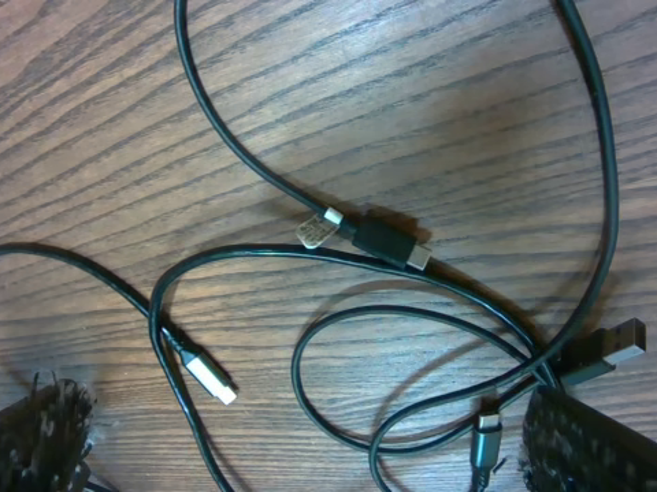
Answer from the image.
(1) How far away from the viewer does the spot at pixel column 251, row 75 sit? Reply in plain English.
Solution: The distance between the lens and the spot at pixel column 251, row 75 is 0.154m.
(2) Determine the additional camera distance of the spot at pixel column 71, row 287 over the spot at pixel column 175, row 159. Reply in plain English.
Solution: The spot at pixel column 71, row 287 is more remote from the camera than the spot at pixel column 175, row 159 by 0.038m.
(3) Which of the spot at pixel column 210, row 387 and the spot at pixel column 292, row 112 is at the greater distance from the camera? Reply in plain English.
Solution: Of the spot at pixel column 210, row 387 and the spot at pixel column 292, row 112, the one sitting further away is the spot at pixel column 210, row 387.
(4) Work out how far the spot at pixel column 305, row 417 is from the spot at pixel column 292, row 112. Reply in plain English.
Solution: The distance separating the spot at pixel column 305, row 417 and the spot at pixel column 292, row 112 is roughly 0.139m.
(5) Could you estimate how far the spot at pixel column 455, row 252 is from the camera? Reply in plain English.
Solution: The camera is separated from the spot at pixel column 455, row 252 by 0.163m.
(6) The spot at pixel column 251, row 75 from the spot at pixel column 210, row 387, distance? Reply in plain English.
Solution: The straight-line distance between the spot at pixel column 251, row 75 and the spot at pixel column 210, row 387 is 0.140m.
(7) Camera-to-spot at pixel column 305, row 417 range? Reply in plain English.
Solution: In camera coordinates, the spot at pixel column 305, row 417 has a depth of 0.209m.
